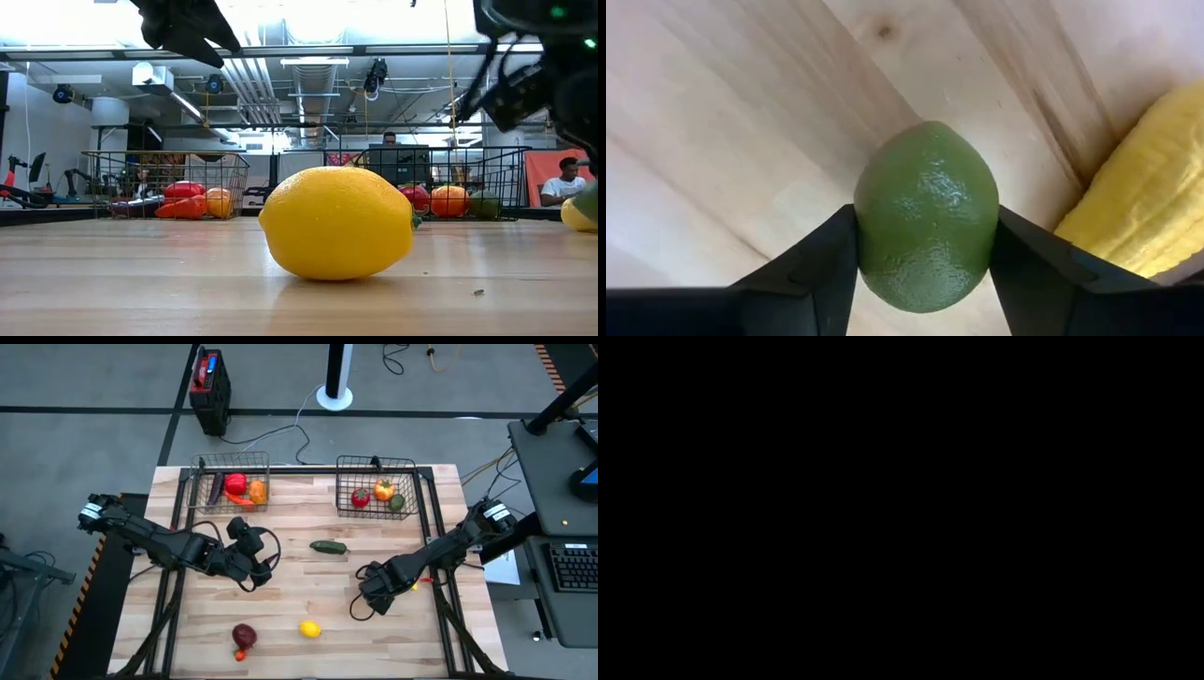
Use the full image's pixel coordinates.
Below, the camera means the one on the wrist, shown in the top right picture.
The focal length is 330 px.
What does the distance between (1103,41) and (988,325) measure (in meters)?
0.154

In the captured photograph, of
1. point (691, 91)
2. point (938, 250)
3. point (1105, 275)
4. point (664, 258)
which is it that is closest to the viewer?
point (1105, 275)

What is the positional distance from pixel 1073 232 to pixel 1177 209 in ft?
0.113

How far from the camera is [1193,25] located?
4.69 inches

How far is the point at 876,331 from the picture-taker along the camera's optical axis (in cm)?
18.2

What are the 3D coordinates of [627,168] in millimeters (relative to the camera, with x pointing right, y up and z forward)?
(-111, 0, 126)

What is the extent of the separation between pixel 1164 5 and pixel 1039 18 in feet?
0.146

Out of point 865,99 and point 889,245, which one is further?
point 865,99

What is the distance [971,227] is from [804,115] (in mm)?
74

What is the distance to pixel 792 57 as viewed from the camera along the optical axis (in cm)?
11.3

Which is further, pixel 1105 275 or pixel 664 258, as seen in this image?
pixel 664 258

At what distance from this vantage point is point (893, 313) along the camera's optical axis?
6.93 inches

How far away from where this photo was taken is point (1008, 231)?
0.282 feet

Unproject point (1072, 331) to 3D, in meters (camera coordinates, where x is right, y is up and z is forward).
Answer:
(0.032, -0.031, 0.062)

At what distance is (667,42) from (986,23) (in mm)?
109

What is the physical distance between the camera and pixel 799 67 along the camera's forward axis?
11.4 cm

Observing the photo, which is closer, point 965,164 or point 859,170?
point 965,164

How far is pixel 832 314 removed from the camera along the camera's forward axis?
0.231 ft

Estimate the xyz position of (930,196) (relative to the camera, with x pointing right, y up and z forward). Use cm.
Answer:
(0.7, -0.8, 8.8)

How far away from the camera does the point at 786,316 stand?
0.048 metres

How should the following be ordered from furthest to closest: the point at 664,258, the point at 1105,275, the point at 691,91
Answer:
1. the point at 664,258
2. the point at 691,91
3. the point at 1105,275

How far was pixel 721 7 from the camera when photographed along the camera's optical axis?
4.09 inches

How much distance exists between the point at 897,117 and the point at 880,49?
0.085 feet
